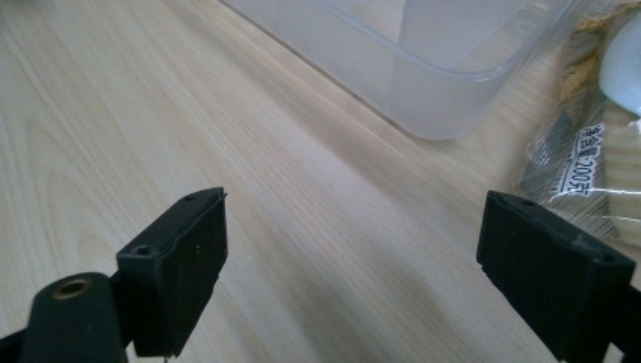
The range from the camera to the surface at (469,67) is 7 in.
The camera sees the surface at (321,279) at a depth of 5 in.
The depth of the surface at (384,336) is 5 in.
